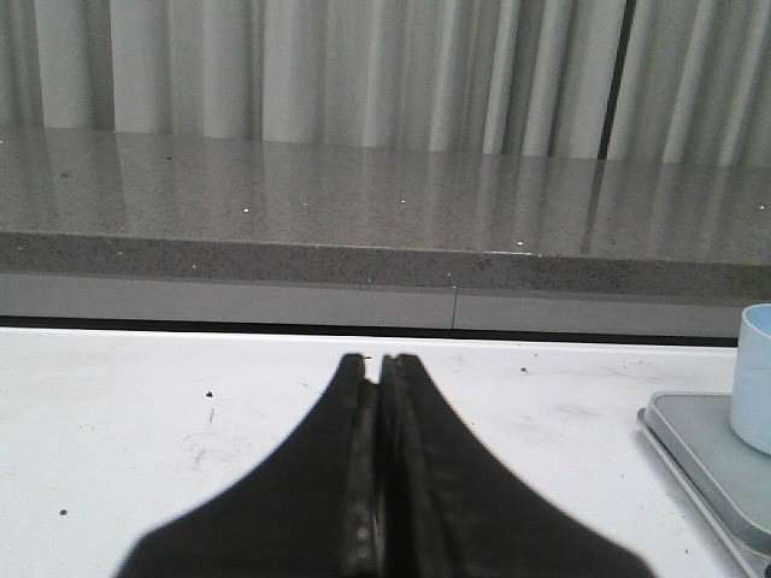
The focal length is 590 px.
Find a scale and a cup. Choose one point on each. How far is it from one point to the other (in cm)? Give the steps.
Scale: pixel (724, 475), depth ≈ 37.1 cm
Cup: pixel (751, 403), depth ≈ 38.9 cm
Gap in the image plane ≈ 4.9 cm
Depth gap = 38.9 - 37.1 = 1.8 cm
Distance = √(gap in the image plane² + depth gap²) = √(4.9² + 1.8²) = 5.2 cm
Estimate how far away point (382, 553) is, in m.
0.090
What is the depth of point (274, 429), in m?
0.448
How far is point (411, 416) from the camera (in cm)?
9.4
